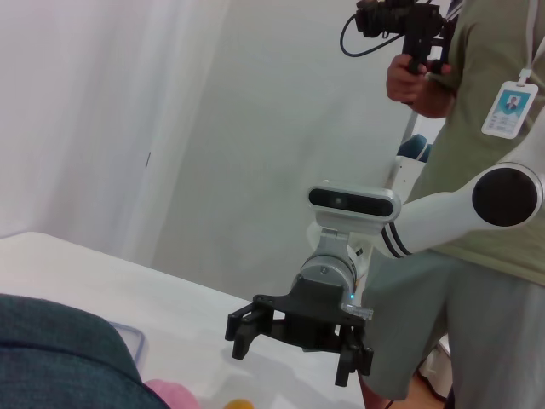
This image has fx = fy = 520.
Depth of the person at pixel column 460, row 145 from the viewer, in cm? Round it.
Approx. 90 cm.
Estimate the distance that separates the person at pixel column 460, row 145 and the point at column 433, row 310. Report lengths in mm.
Approx. 291 mm.
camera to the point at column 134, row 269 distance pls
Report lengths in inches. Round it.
Approx. 35 in.
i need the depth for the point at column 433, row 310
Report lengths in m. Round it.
Approx. 0.91 m.
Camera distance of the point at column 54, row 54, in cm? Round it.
Approx. 75 cm.
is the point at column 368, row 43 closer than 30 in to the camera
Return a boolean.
False
